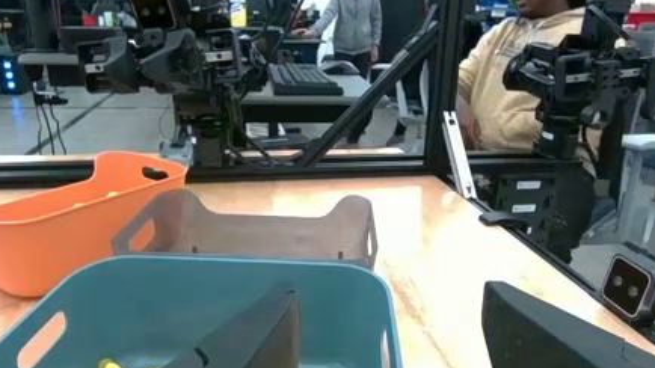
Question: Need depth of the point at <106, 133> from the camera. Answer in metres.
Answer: 3.554 m

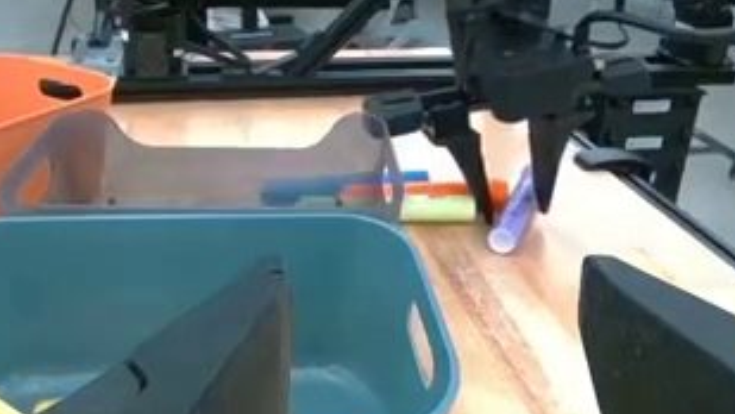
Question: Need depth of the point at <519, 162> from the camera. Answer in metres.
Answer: 0.622 m

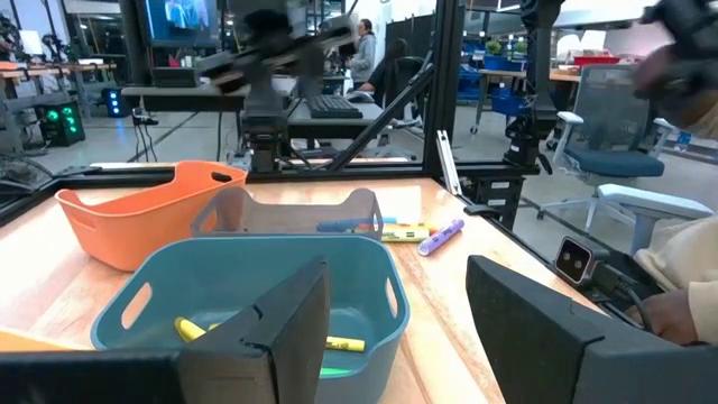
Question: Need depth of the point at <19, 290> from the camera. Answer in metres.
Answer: 0.383 m

